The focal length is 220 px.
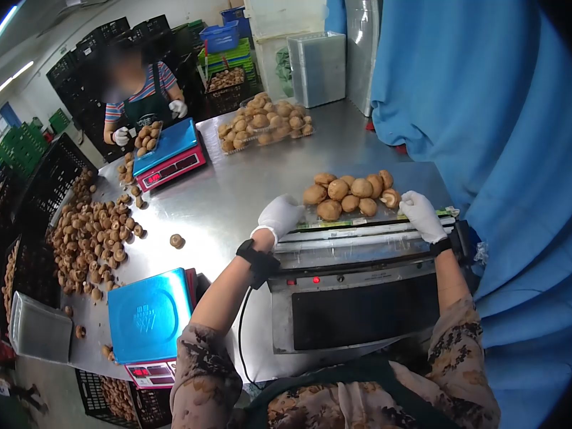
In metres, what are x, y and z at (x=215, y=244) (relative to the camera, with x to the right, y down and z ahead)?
(-0.217, 0.093, 0.648)

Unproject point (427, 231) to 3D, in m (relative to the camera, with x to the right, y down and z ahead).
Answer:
(0.271, 0.032, 0.354)

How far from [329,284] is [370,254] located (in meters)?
0.109

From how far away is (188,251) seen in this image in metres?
0.639

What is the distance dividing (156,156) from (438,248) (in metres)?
0.916

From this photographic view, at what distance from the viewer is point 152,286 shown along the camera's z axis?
0.463 meters

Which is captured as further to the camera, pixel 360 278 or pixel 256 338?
pixel 256 338

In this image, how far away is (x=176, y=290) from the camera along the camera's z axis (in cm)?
46.4

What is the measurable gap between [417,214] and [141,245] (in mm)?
838

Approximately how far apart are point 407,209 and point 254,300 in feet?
1.399

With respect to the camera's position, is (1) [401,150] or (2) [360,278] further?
(1) [401,150]

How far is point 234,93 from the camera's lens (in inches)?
64.53

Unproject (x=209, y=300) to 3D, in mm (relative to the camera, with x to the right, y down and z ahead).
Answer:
(-111, 125, 289)

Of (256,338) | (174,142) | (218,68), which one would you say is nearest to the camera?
(256,338)

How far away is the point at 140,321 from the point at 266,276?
36.2 centimetres

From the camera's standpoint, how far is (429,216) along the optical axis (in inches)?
14.09

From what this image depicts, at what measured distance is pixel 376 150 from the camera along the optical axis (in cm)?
88.6

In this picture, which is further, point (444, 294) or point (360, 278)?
point (360, 278)

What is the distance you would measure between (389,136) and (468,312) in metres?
0.707

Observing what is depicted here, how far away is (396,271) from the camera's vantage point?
43.5 centimetres

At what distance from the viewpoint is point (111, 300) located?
433 millimetres

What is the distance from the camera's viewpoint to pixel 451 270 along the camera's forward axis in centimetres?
30.5

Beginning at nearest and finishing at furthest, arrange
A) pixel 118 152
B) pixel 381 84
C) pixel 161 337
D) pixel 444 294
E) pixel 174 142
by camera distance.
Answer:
pixel 444 294 < pixel 161 337 < pixel 381 84 < pixel 174 142 < pixel 118 152
